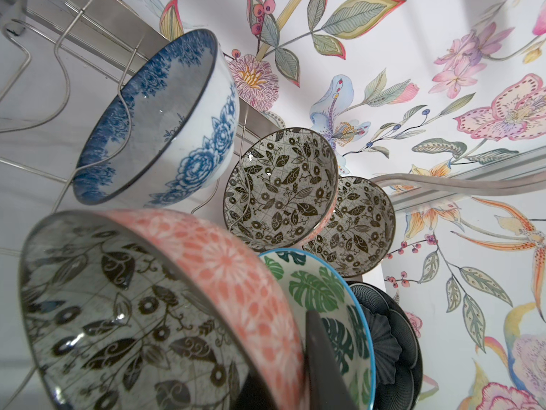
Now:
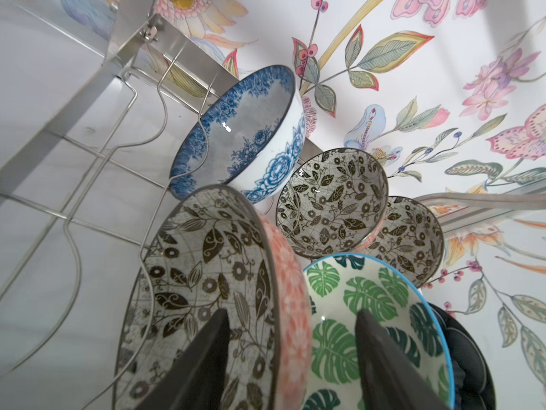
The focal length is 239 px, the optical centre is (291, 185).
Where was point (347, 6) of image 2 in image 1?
out of view
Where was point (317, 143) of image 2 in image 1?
[279, 115]
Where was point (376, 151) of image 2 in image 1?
[344, 125]
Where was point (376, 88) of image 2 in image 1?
[343, 56]
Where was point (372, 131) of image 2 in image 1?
[339, 104]
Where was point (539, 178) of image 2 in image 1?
[499, 158]
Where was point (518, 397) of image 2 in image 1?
[453, 353]
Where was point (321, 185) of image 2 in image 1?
[276, 166]
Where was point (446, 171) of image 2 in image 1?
[412, 149]
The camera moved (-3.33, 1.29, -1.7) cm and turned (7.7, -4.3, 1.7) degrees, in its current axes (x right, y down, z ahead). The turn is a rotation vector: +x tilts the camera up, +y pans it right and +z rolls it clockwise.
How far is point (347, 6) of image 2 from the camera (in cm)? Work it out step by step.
Same point in image 1: out of view, so can't triangulate
Depth by eye ≈ 25.5 cm
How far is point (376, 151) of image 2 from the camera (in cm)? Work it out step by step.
Same point in image 1: (344, 125)
Lens distortion: small
With the camera's turn undone = (344, 125) rotated by (-7.7, 4.3, -1.7) degrees = (360, 156)
Shift in x = 360 - 376 = -16 px
Pixels from centre = 360 - 291 = 69 px
Depth = (focal length * move right - pixels from centre * move ahead) / shift = (239 * (-3.33) - 69 * (-1.7)) / (-16) = (-795.87 - (-117.3)) / (-16) = -678.57 / (-16) = 42.4 cm
